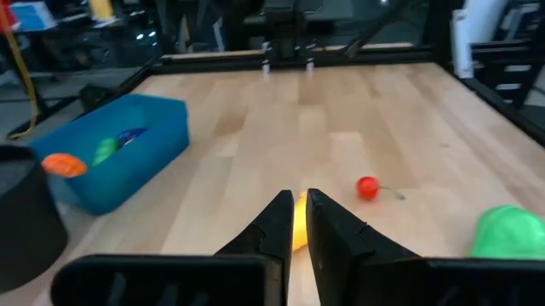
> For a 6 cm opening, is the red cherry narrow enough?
yes
